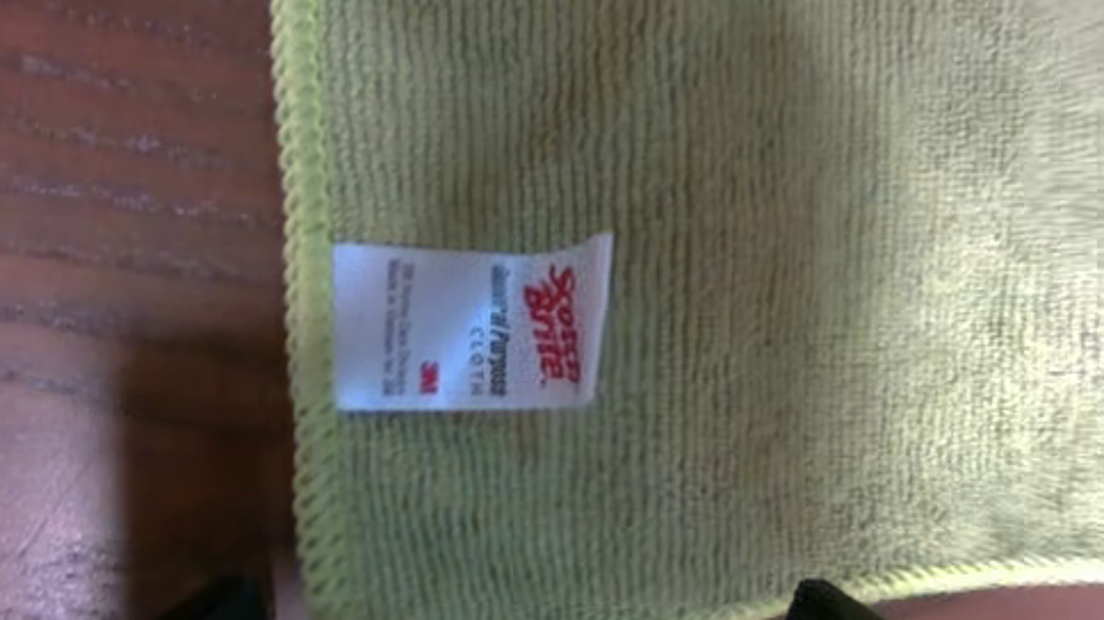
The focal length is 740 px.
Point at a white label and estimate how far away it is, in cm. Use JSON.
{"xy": [471, 322], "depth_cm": 9.7}
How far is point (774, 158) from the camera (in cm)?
10.8
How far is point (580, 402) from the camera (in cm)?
10.0
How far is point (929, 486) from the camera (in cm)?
11.6
